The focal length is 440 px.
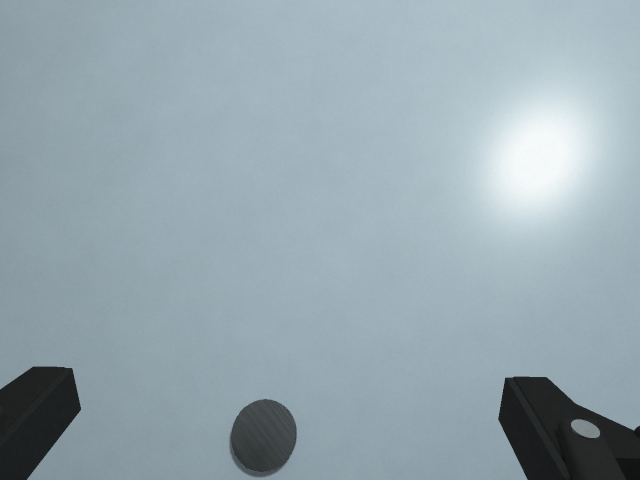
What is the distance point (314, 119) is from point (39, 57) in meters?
0.196

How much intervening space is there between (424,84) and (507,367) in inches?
5.63

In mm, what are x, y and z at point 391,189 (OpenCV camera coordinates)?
(33, -23, 203)

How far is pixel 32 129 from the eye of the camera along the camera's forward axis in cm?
25.7

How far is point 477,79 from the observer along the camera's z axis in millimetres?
223

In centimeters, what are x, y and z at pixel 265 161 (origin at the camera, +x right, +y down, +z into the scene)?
(-2.7, -3.9, 22.1)

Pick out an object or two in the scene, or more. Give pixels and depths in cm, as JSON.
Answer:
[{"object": "coin", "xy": [263, 435], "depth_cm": 16.3}]

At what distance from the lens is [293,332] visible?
0.180 m

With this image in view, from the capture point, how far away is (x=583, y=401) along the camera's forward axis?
15.4 cm

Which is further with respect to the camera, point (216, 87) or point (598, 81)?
point (216, 87)

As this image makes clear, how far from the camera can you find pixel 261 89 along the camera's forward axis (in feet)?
0.798

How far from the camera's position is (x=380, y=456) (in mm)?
156

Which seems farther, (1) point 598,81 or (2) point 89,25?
(2) point 89,25

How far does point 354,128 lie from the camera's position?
0.222 meters

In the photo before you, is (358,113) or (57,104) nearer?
(358,113)

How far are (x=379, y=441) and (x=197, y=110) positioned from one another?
18.9 cm

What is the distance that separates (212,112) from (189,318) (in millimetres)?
115

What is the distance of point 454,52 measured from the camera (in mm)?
234
